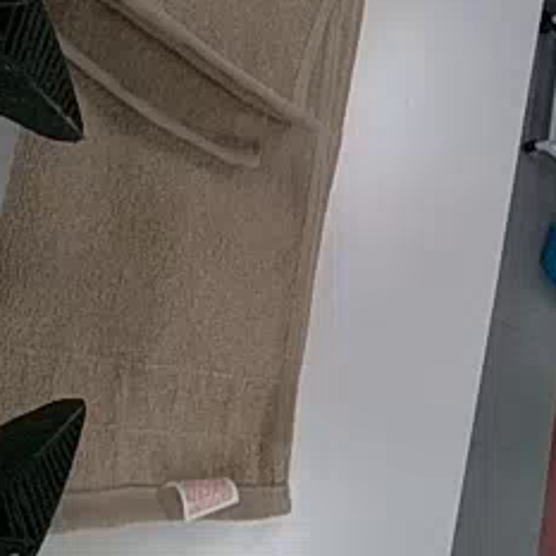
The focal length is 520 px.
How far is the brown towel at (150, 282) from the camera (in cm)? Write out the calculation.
Physical size ≈ 24.6 cm
Edges: (115, 524), (190, 19)
Size in the image = sqrt((190 - 115)^2 + (524 - 19)^2) = 511 px
Distance = focal length * physical size / size in the image = 520 * 24.6 / 511 = 25.0 cm
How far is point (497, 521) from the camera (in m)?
1.684
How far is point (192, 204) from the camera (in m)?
0.266
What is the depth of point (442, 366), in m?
0.377
